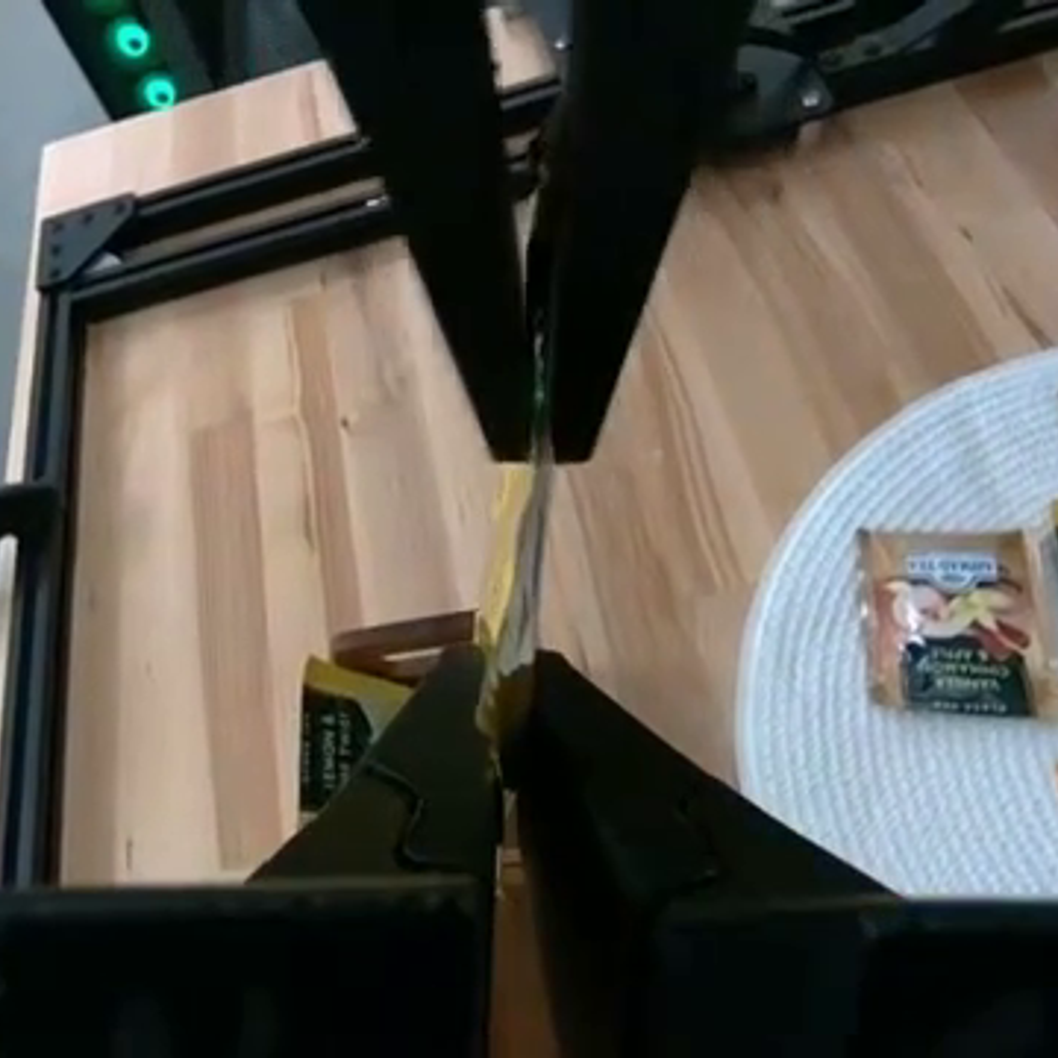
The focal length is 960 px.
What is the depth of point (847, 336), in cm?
43.9
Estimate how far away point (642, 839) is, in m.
0.065
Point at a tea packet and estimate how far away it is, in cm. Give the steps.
Position in the image: (956, 627)
Edge pixels: (868, 623), (1047, 623)
Size in pixels = 1047 - 868 = 179 px
True size: about 6.3 cm
Depth = focal length * true size / size in pixels = 960 * 6.3 / 179 = 33.8 cm
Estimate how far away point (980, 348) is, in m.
0.421
